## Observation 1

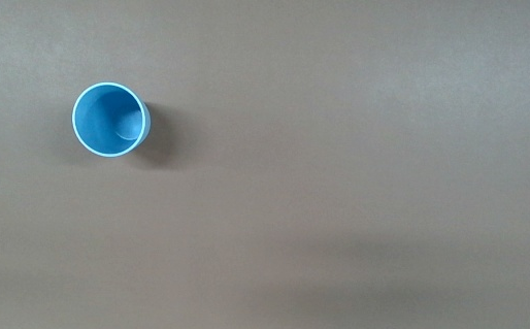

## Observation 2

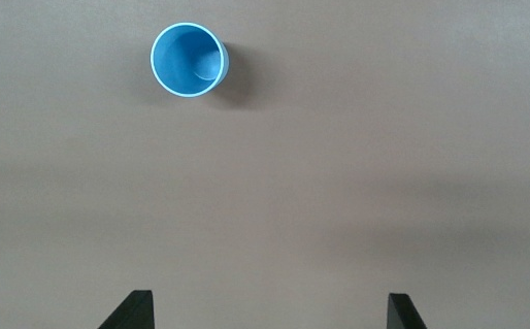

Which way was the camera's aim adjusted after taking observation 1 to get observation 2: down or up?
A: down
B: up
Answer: A: down
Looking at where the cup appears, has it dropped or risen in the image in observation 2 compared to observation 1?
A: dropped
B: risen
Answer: B: risen
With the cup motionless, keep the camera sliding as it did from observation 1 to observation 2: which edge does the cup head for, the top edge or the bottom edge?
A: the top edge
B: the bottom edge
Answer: A: the top edge
